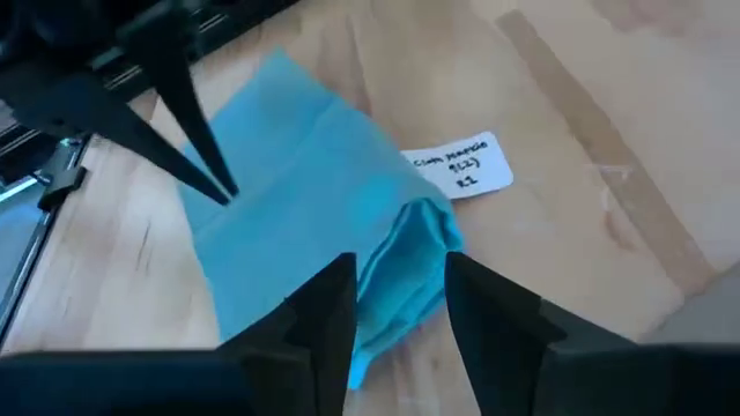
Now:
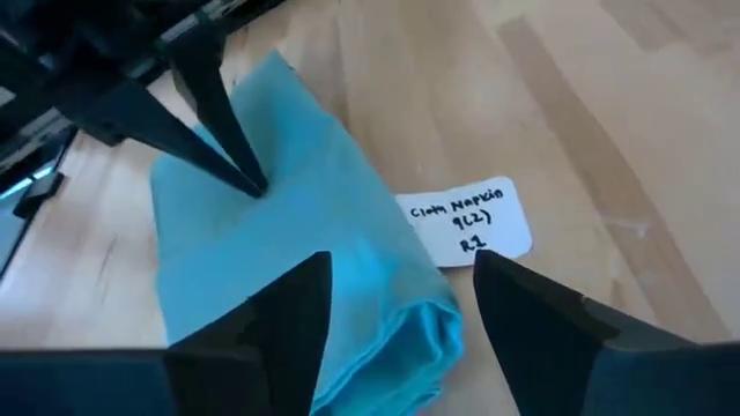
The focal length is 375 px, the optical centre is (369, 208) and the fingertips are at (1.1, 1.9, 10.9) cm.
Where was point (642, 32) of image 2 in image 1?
[617, 20]
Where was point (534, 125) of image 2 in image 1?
[527, 94]
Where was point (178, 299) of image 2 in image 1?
[223, 263]
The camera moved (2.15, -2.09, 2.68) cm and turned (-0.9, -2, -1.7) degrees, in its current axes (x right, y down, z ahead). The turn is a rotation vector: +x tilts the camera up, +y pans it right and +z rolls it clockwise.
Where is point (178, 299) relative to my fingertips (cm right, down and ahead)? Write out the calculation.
Same point in image 1: (223, 263)
Lens distortion: small
Without the rotation = (223, 263) rotated by (0.9, 2, 1.7) degrees = (237, 252)
Disparity in x = 237 - 178 = 59 px
Pixels from centre = 237 - 369 = -132 px
Depth = (focal length * move right - pixels from centre * move ahead) / disparity = (375 * 2.15 - (-132) * 2.68) / 59 = (806.25 - (-353.76)) / 59 = 1160.01 / 59 = 19.7 cm
Right of the camera = (x - centre x) * depth / focal length = (178 - 369) * 19.7 / 375 = -10.0 cm
Down from the camera = (y - centre y) * depth / focal length = (299 - 208) * 19.7 / 375 = 4.8 cm
Offset = (right, down, depth) - fingertips = (-10.0, 4.8, 19.7) - (1.1, 1.9, 10.9) = (-11.1, 2.9, 8.8) cm
Between the fingers? no
